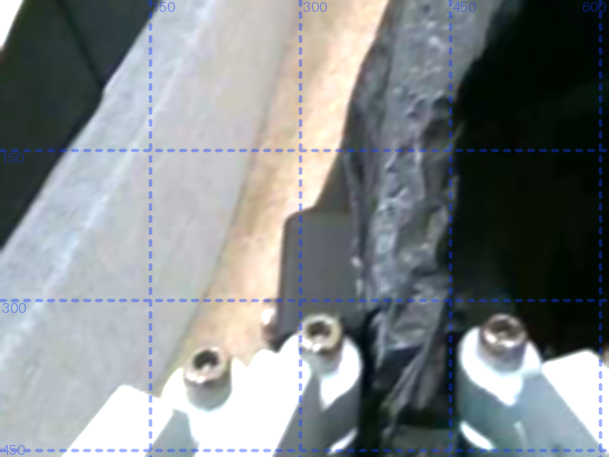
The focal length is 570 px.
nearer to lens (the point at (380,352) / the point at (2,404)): the point at (380,352)
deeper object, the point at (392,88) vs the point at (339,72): the point at (339,72)
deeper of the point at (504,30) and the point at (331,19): the point at (331,19)
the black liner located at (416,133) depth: 10.1 centimetres
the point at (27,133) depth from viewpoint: 36.6 centimetres
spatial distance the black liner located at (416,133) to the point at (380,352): 3.0 centimetres
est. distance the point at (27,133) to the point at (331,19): 41.6 centimetres
